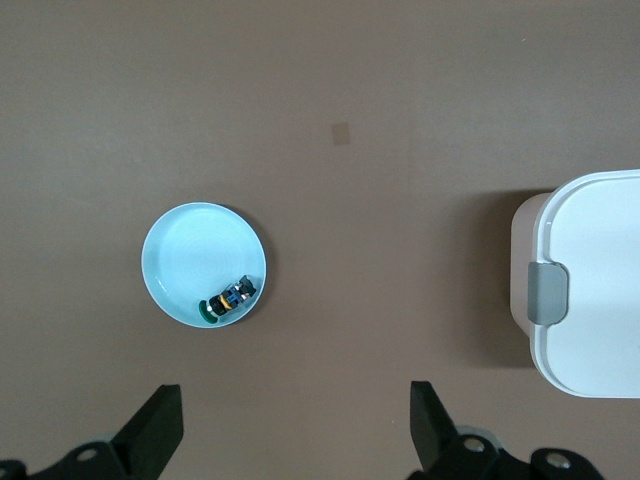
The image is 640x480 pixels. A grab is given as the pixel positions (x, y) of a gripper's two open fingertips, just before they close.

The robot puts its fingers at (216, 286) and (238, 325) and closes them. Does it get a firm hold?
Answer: Yes

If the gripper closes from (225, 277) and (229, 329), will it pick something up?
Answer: Yes

